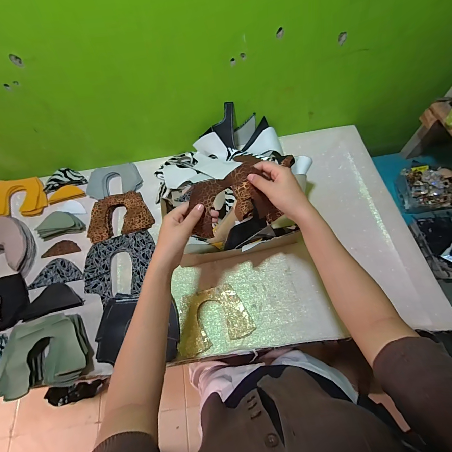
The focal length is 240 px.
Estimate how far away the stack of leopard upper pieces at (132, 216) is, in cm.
70.5
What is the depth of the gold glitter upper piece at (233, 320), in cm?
57.4
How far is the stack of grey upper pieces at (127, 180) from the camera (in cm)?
76.1
